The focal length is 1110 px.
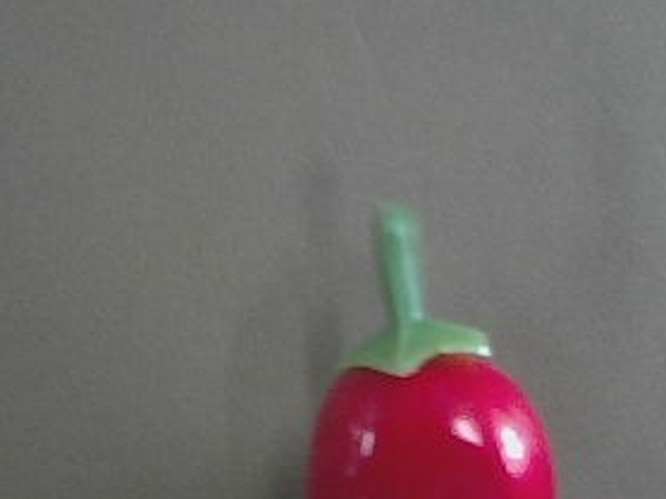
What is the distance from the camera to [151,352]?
0.169 metres

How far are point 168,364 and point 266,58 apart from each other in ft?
0.162

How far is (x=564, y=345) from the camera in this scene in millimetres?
169

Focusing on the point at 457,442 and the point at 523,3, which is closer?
the point at 457,442

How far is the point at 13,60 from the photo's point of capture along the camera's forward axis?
0.173 m

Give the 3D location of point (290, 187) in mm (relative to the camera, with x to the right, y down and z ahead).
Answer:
(-7, -10, 171)

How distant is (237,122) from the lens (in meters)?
0.172

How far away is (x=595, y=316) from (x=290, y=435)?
50 millimetres

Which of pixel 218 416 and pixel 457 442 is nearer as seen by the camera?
pixel 457 442

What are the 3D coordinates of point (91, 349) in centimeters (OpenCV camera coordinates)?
(-3.6, 1.5, 16.9)

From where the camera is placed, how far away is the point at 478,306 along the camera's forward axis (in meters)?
0.169

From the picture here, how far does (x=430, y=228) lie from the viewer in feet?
0.559

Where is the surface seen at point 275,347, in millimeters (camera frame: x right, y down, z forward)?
(-9, 15, 169)

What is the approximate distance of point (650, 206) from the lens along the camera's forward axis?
0.171 m

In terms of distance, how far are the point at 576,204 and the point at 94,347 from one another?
0.253 feet

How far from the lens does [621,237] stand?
0.560 feet

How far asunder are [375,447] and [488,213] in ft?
0.149

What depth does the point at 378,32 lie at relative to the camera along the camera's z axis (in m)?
0.173

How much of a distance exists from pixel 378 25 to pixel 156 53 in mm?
35
